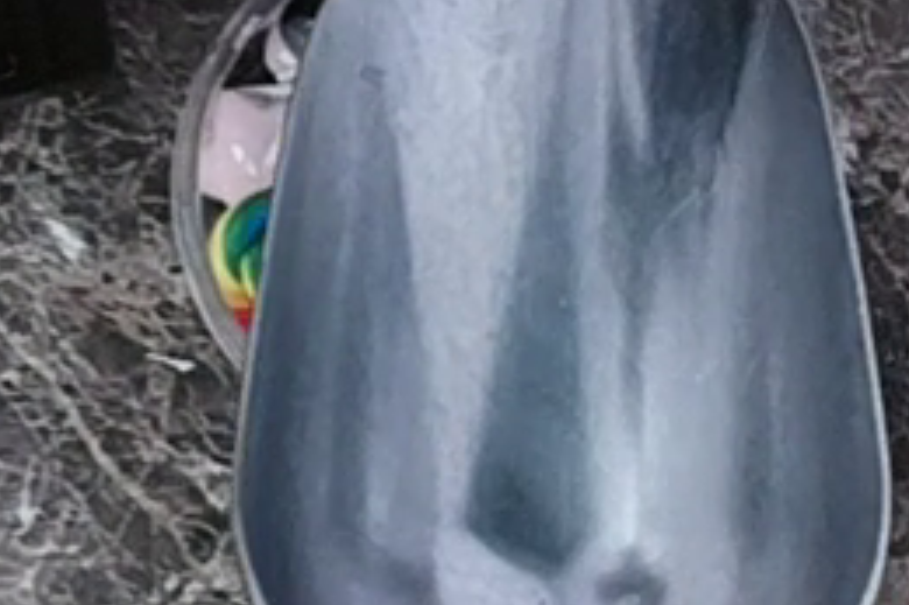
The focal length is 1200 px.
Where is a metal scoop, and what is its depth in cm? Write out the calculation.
Position in the image: (564, 477)
Endpoints: (239, 505), (886, 505)
Apparent span = 886 - 239 = 647 px
Physical span ≈ 5.7 cm
Distance = focal length × physical span / apparent span = 1200 × 5.7 / 647 = 10.6 cm
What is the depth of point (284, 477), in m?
0.10
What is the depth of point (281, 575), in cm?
9.8
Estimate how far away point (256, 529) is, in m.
0.10
